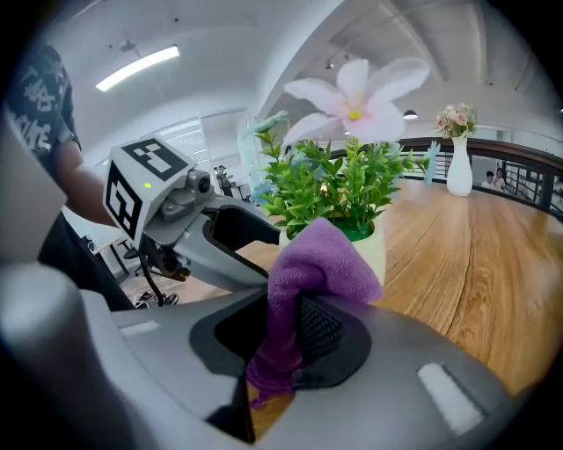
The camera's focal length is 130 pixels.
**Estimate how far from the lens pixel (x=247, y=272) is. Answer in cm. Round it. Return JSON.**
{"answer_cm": 10}

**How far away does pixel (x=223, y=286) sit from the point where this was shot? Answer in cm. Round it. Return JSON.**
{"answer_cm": 10}

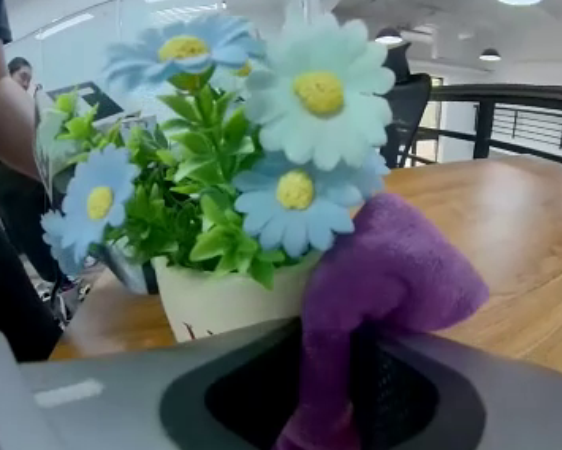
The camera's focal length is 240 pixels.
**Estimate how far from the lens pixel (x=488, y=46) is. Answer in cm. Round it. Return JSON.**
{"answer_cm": 327}

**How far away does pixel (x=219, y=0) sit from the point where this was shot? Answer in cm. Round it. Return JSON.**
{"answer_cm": 194}

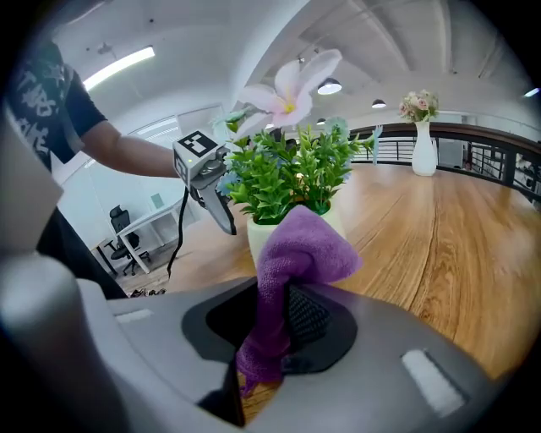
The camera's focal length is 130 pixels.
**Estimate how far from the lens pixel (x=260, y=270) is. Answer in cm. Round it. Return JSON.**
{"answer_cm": 10}

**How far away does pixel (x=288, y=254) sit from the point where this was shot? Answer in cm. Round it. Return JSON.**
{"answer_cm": 10}

